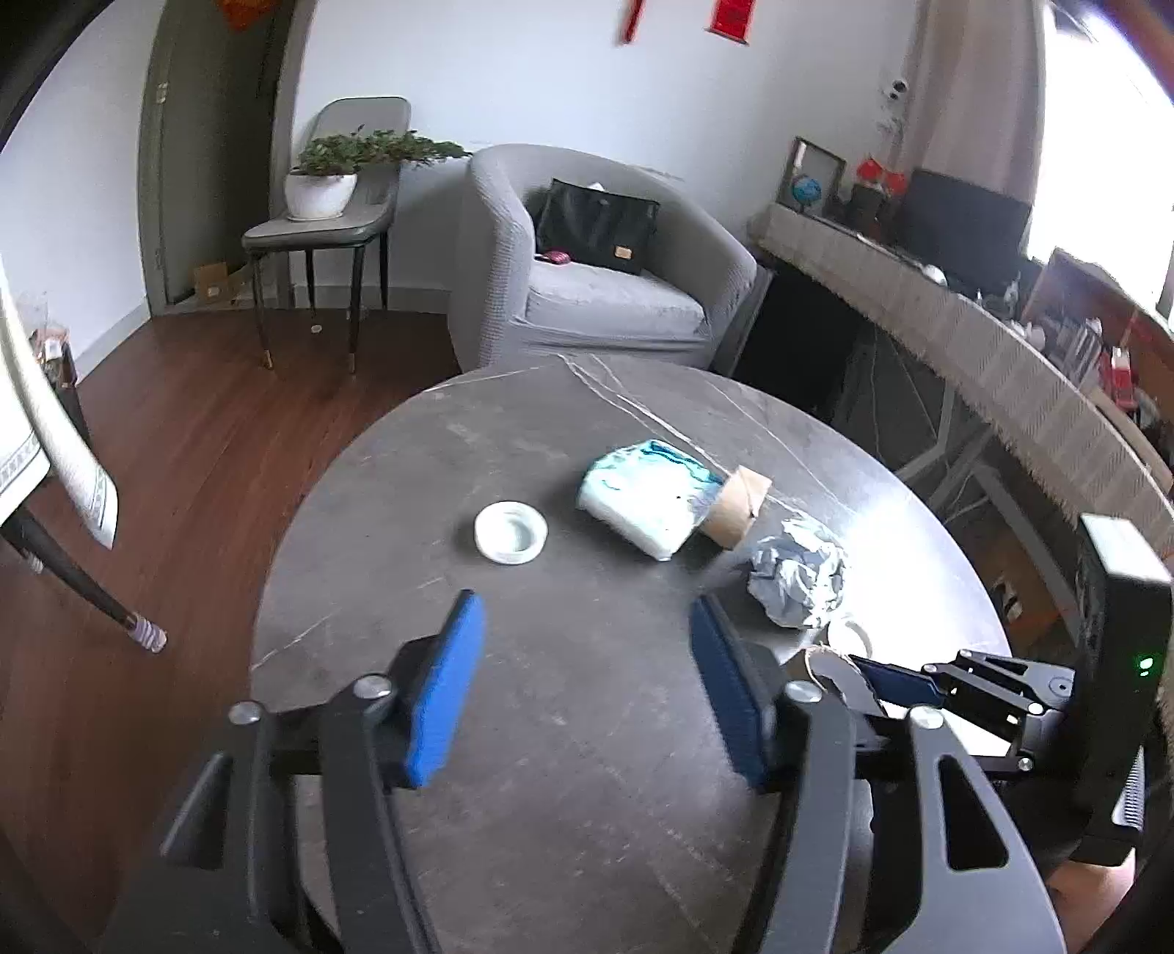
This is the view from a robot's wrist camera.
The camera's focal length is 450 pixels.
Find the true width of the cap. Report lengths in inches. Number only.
1.3
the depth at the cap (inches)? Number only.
8.1
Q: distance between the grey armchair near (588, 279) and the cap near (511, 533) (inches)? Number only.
37.1
